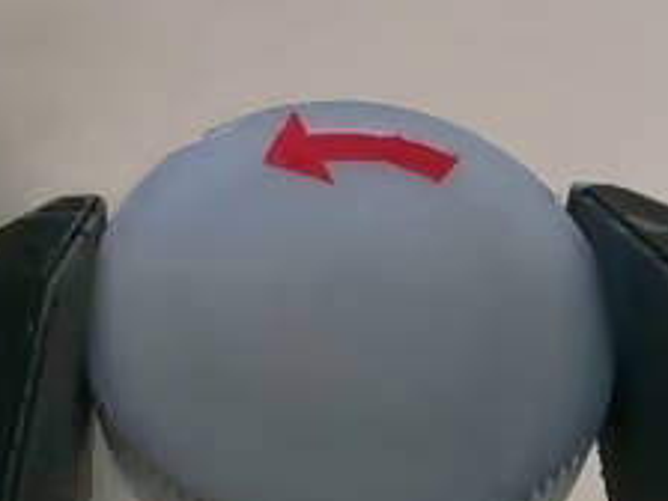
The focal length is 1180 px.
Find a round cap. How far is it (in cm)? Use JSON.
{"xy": [353, 350], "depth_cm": 10.6}
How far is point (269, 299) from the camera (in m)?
0.110
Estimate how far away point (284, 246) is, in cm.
11.4
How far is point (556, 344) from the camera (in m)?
0.108
